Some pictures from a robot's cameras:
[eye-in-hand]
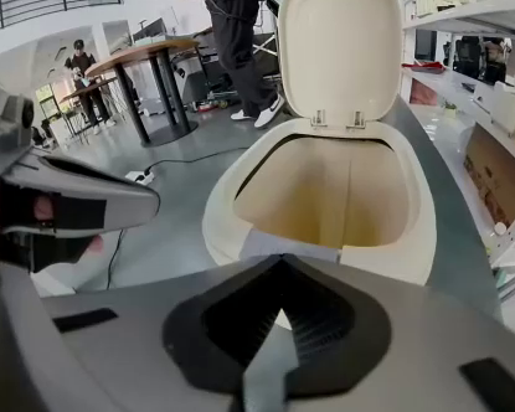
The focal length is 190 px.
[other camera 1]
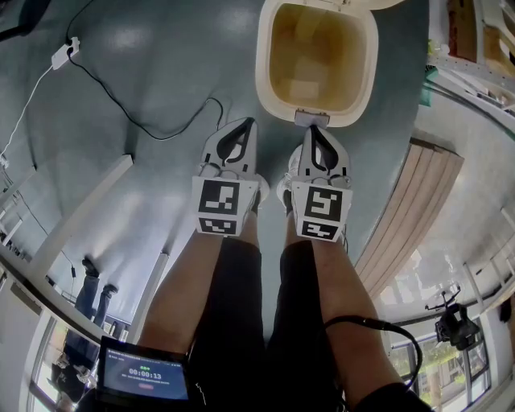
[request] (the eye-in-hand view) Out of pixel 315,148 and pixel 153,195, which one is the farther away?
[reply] pixel 315,148
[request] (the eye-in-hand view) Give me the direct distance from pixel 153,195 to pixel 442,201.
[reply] approximately 86.2 cm
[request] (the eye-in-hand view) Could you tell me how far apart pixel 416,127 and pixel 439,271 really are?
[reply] approximately 99.4 cm
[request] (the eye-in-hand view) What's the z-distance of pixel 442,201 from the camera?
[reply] approximately 52.4 cm
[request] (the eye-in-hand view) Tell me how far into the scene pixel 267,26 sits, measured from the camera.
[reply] approximately 207.1 cm
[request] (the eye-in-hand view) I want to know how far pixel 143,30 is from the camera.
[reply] approximately 255.5 cm
